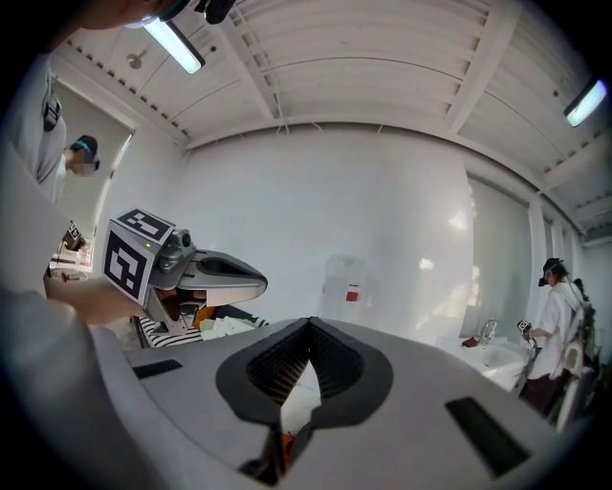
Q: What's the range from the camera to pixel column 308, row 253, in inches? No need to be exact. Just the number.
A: 45
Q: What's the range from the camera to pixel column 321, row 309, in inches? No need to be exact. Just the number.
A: 33
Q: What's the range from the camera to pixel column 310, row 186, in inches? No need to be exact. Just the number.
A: 48
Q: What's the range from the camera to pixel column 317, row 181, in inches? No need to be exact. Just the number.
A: 48
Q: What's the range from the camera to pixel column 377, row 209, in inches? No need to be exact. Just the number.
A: 42
